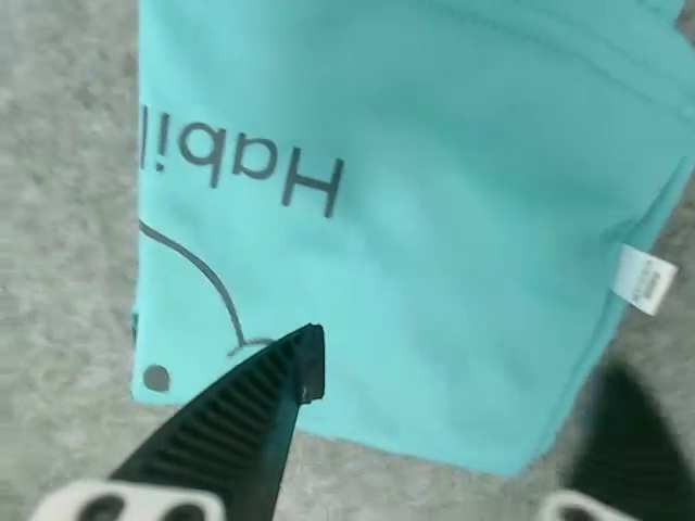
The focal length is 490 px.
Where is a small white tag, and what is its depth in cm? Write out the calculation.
Location: (641, 282)
Edge pixels: (628, 302), (651, 255)
Size in the image = sqrt((651 - 628)^2 + (302 - 255)^2) = 52 px
Physical size: about 1.8 cm
Distance = focal length * physical size / size in the image = 490 * 1.8 / 52 = 17.0 cm
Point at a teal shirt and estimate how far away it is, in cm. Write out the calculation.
Location: (434, 163)
Edge pixels: (139, 237), (656, 237)
Size in the image = 656 - 139 = 517 px
Physical size: about 18.0 cm
Distance = focal length * physical size / size in the image = 490 * 18.0 / 517 = 17.1 cm
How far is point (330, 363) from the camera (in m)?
0.19
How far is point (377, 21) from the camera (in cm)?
15.0
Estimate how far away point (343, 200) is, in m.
0.17
